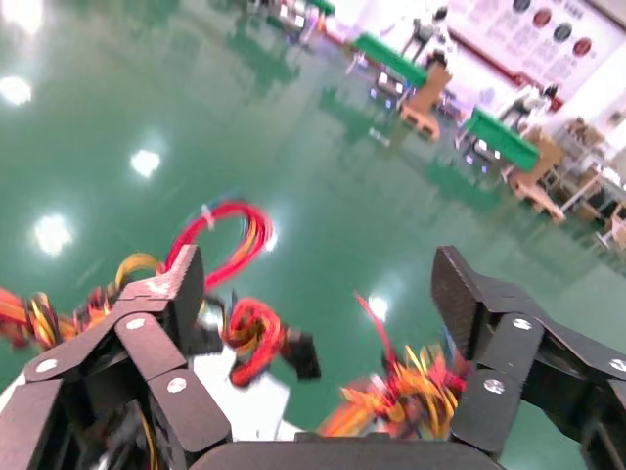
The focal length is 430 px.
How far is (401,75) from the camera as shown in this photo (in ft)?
17.86

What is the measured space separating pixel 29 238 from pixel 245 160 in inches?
55.36

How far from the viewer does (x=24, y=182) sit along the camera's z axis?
159.4 cm

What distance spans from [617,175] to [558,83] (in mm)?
1615

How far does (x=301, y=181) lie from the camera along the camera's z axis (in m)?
2.82

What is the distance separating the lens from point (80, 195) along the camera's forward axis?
67.08 inches

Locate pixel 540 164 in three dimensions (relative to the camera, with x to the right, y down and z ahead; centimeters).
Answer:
(291.9, -91.2, 563.9)

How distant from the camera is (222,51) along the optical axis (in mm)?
3705

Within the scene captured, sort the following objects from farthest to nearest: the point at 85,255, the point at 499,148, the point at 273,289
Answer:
the point at 499,148
the point at 273,289
the point at 85,255

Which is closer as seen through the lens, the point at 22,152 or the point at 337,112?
the point at 22,152

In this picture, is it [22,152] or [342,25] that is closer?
[22,152]

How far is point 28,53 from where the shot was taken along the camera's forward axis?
2.19 meters

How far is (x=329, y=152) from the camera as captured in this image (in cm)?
338.7

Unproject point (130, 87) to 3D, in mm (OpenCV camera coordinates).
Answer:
(-1094, -882, 2499)

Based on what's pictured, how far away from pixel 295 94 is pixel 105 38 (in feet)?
5.49

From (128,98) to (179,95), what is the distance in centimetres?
41.8

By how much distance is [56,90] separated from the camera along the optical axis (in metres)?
2.09

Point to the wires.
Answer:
(405, 392)
